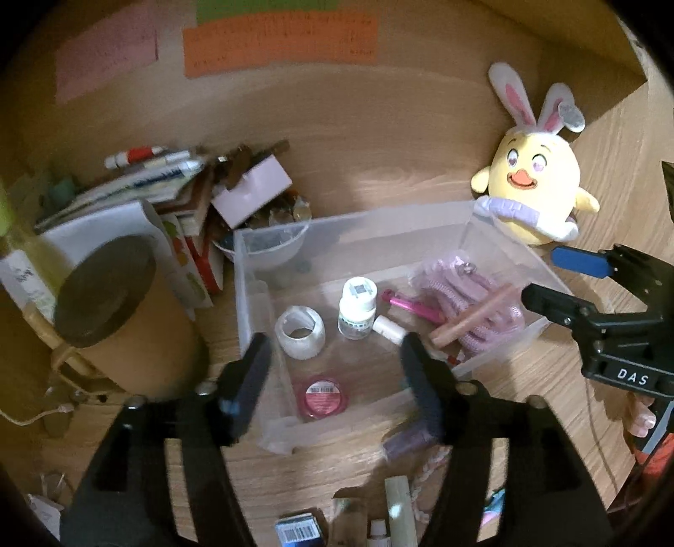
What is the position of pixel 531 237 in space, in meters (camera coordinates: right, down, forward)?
(0.272, -0.052, 0.287)

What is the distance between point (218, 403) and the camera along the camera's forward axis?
69mm

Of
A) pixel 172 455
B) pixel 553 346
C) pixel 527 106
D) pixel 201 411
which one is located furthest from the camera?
pixel 527 106

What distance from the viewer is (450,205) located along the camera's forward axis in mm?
251

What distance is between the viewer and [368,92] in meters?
0.246

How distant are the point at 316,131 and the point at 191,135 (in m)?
0.142

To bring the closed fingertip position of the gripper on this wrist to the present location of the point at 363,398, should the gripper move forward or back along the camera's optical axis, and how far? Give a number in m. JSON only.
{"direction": "forward", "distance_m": 0.051}

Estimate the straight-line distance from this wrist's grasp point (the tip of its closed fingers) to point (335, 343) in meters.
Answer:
0.091

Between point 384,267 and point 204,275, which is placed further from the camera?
point 384,267

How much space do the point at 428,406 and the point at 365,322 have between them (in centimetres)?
12.5

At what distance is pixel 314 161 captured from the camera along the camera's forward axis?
0.290m

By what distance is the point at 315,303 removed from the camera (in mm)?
249

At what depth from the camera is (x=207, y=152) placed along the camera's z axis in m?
0.237

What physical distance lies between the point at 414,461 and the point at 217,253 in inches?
10.26

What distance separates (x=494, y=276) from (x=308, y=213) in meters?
0.218

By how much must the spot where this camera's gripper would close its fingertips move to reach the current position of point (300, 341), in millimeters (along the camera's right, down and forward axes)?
(-28, 15, 57)

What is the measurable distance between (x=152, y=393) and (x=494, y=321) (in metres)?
0.275

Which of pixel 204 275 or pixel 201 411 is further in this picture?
pixel 204 275

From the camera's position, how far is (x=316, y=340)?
0.636 feet

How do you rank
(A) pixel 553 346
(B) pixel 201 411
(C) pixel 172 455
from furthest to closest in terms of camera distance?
(A) pixel 553 346, (C) pixel 172 455, (B) pixel 201 411

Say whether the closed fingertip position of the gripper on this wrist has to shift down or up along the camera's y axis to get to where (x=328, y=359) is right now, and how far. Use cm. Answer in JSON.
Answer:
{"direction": "down", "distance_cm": 3.6}

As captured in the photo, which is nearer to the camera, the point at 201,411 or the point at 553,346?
the point at 201,411

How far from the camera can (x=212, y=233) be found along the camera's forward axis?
232 millimetres

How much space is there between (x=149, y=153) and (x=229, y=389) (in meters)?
0.258

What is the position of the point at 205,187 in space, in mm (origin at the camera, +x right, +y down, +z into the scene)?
(-119, -78, 203)

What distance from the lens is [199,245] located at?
0.206 metres

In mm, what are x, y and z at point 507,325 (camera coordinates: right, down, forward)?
(143, 43, 181)
